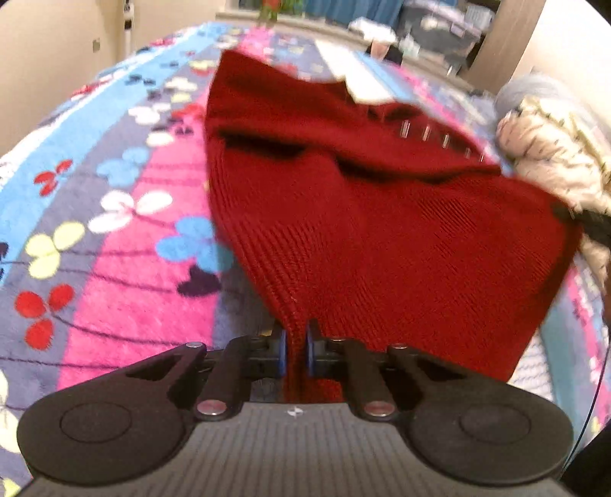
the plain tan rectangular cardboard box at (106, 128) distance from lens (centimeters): Not in view
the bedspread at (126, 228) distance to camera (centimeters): 24
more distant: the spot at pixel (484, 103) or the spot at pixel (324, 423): spot at pixel (484, 103)
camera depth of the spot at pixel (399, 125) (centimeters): 45
